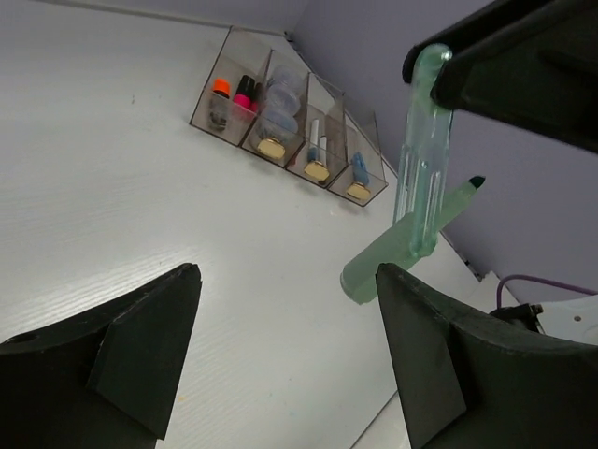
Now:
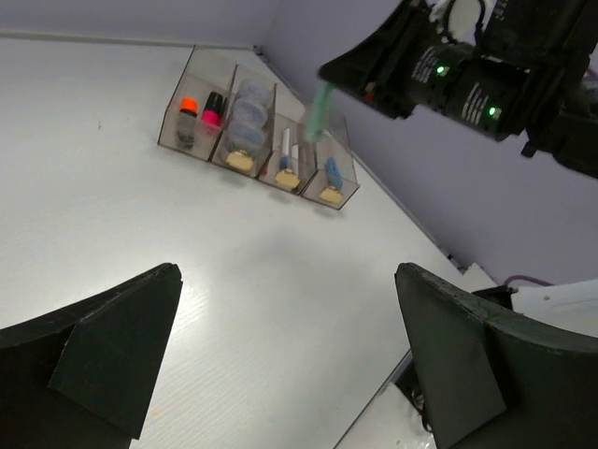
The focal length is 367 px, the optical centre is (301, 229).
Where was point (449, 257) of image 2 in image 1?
[467, 263]
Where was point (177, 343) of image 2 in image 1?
[204, 329]
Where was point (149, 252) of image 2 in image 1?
[179, 234]
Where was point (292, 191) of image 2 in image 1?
[319, 183]
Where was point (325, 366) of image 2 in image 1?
[345, 363]
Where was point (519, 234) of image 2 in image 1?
[542, 246]
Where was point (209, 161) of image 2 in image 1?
[239, 146]
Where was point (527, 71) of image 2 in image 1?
moved
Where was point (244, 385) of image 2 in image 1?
[267, 377]
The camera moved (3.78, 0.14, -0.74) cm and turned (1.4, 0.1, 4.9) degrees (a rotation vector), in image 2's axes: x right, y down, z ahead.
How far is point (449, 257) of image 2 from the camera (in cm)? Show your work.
Match in image 1: (467, 263)
Lens distortion: small
Corrected for the turn = (467, 263) rotated by (-1.4, -0.1, -4.9) degrees = (469, 258)
Parallax in x = 469 - 449 = 20 px
Pixels from centre = 469 - 301 = 168 px
Depth = (focal length * move right - pixels from centre * move ahead) / parallax = (367 * 3.78 - 168 * (-0.74)) / 20 = (1387.26 - (-124.32)) / 20 = 1511.58 / 20 = 75.6 cm
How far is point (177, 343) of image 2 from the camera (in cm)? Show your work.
Match in image 1: (204, 329)
Lens distortion: small
Corrected for the turn = (204, 329) rotated by (-1.4, -0.1, -4.9) degrees = (212, 347)
Parallax in x = 212 - 177 = 35 px
Pixels from centre = 212 - 301 = -89 px
Depth = (focal length * move right - pixels from centre * move ahead) / parallax = (367 * 3.78 - (-89) * (-0.74)) / 35 = (1387.26 - 65.86) / 35 = 1321.4 / 35 = 37.8 cm
